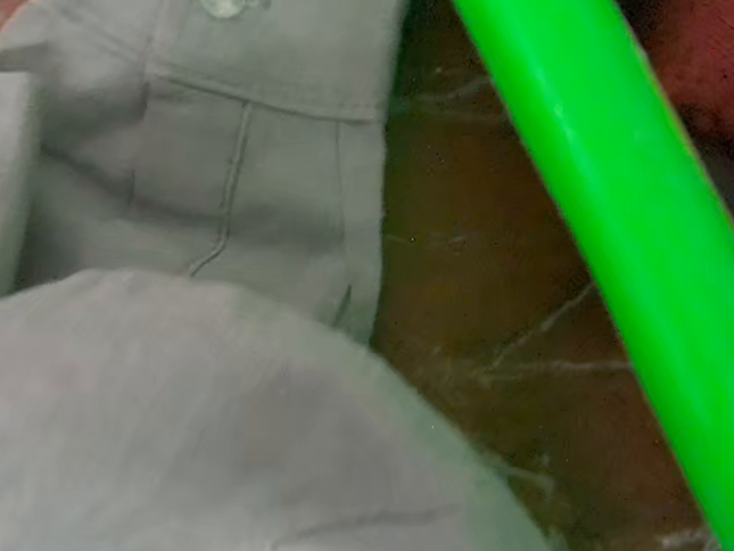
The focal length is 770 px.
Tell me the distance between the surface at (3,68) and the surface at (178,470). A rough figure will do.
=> 11 cm
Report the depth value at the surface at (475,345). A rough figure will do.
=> 19 cm
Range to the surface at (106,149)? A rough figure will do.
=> 19 cm
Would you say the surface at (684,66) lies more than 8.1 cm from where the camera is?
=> yes
